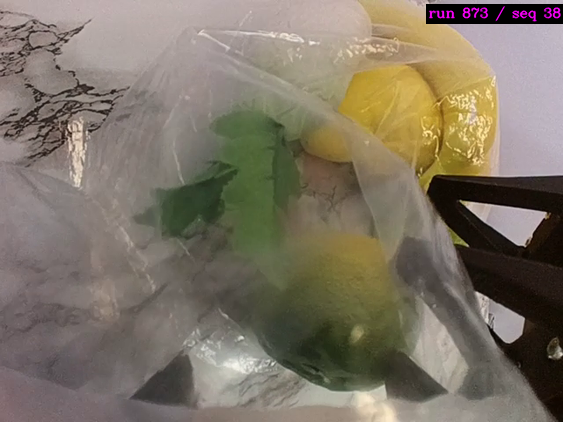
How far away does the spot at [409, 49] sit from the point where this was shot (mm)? 142mm
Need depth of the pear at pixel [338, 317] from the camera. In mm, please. 88mm
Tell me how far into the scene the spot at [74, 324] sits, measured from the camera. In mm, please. 84mm
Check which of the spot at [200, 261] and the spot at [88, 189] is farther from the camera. the spot at [200, 261]
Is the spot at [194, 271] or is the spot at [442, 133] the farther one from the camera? the spot at [442, 133]
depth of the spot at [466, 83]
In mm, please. 127mm
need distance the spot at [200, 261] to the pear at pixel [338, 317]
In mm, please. 63mm
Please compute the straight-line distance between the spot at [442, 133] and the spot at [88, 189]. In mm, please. 166mm
